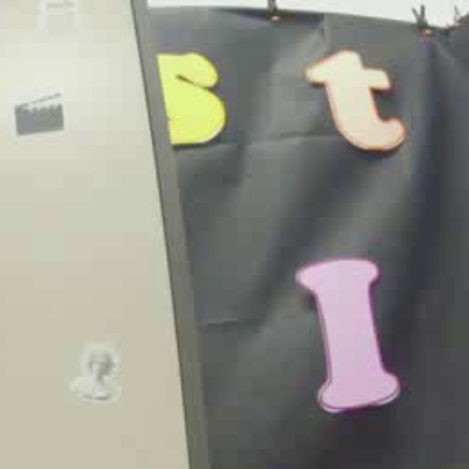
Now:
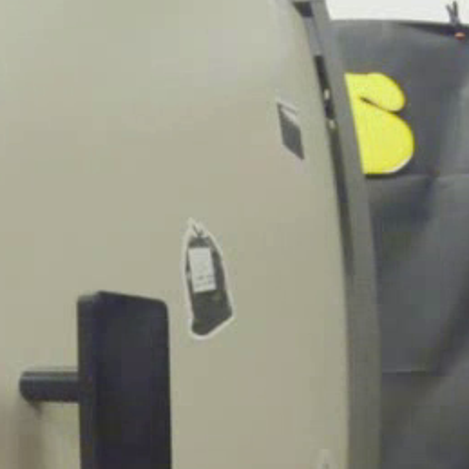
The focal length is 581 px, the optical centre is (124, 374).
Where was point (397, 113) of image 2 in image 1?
[210, 88]
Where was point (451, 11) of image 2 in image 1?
out of view
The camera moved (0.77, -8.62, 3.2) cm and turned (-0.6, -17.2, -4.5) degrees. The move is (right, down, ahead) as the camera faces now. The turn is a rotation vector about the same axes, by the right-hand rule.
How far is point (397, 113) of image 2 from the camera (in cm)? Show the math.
Same point in image 1: (210, 88)
Lens distortion: too large to triangulate
Estimated depth ≈ 90.8 cm
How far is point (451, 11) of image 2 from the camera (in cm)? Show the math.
Same point in image 1: out of view, so can't triangulate
Estimated depth ≈ 85.1 cm
